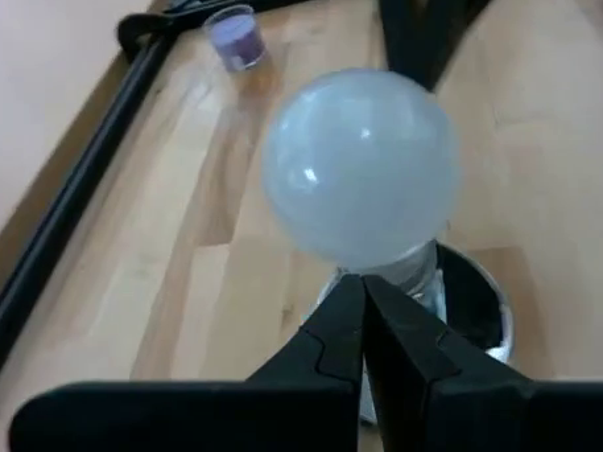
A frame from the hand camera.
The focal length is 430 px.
Would getting the bulb to the small purple cup involve moving it closer to the camera or farther from the camera?
farther
To place the small purple cup at the bulb, which direction across the image would it travel, left or right?
right
Suppose the fingers open to 2 cm. Is the small purple cup too wide to slip between them? Reply YES or NO.
YES
Direction in the image for moving the bulb to the small purple cup? Answer up or down.
up
